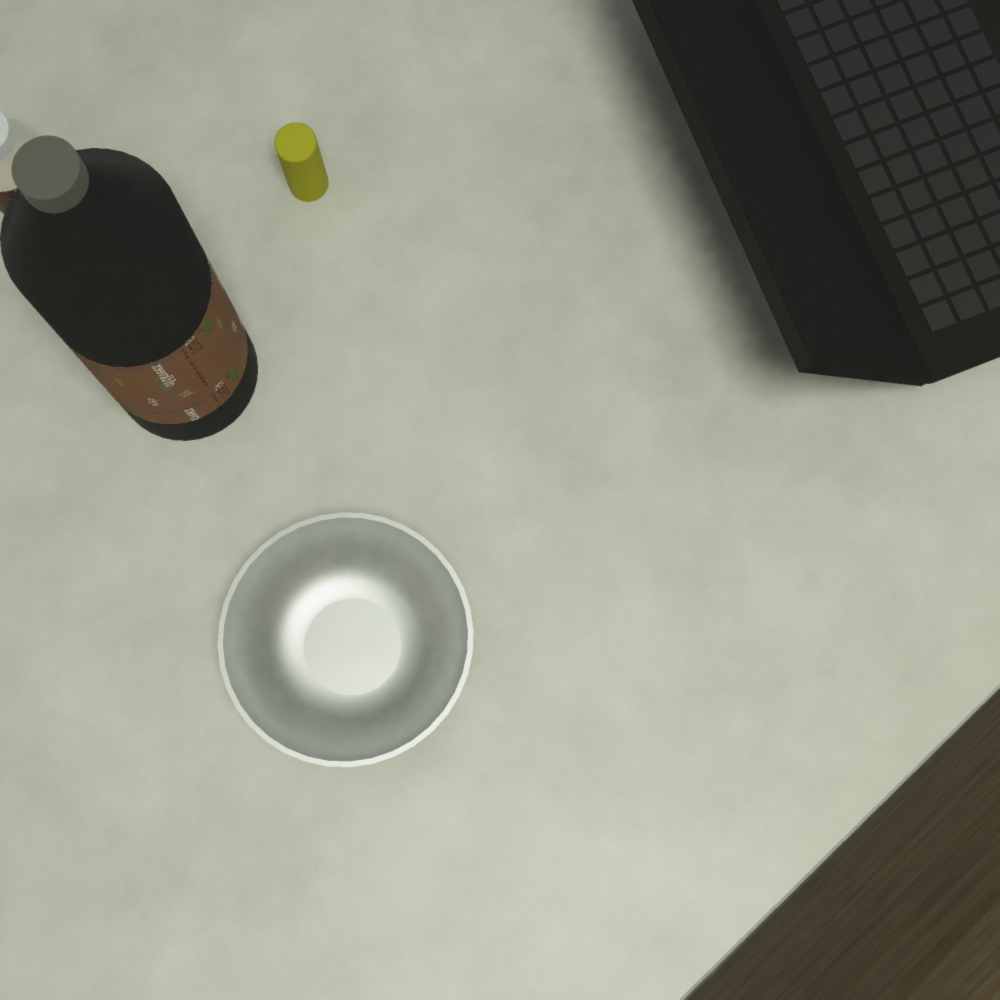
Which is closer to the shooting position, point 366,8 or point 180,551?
point 180,551

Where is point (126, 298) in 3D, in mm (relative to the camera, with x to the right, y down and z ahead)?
(-177, -95, 807)

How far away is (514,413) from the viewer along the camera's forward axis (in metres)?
1.04

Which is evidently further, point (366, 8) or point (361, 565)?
point (366, 8)

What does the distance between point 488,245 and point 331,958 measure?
43.8 cm

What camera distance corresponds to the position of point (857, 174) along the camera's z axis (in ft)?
3.46

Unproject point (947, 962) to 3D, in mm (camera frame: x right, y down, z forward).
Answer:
(274, 283, 1044)

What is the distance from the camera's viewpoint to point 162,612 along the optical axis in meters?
1.02

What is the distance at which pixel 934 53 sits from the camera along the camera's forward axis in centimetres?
106.9

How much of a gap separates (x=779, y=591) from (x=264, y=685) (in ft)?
1.01

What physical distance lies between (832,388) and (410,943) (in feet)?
1.36

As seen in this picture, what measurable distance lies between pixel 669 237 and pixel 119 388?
0.35m

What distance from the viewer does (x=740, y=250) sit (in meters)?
1.06

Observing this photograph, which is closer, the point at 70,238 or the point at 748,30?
the point at 70,238

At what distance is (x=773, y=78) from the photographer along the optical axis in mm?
1033

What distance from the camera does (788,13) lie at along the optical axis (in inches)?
42.45

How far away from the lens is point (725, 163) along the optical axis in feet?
2.92

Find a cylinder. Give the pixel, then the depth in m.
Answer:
(301,161), 1.010 m
